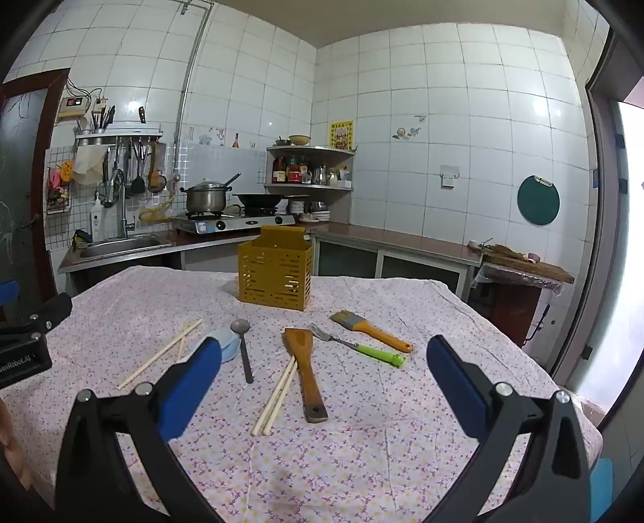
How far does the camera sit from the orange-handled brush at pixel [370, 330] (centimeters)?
43.6 cm.
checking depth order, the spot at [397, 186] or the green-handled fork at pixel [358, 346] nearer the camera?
The green-handled fork at pixel [358, 346].
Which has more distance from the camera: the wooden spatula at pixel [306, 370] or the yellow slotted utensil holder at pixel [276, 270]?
The yellow slotted utensil holder.
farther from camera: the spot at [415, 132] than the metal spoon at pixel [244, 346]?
Yes.
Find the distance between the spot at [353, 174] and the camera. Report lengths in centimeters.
204.7 cm.
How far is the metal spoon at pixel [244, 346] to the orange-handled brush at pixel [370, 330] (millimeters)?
225 mm.
